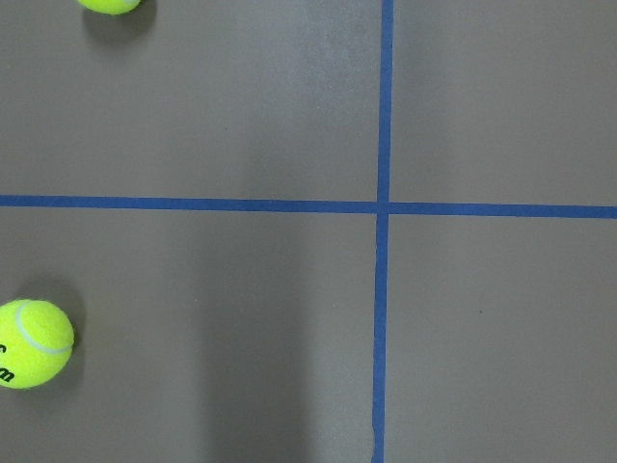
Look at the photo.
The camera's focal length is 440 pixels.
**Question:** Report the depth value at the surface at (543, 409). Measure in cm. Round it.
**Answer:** 36cm

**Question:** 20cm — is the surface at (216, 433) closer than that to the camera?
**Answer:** nope

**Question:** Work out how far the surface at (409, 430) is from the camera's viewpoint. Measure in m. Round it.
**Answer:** 0.37m

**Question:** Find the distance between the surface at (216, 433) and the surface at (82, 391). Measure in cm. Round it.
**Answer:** 12cm

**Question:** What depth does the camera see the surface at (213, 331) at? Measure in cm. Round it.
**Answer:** 38cm

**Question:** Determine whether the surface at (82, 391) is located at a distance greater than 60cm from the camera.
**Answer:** nope

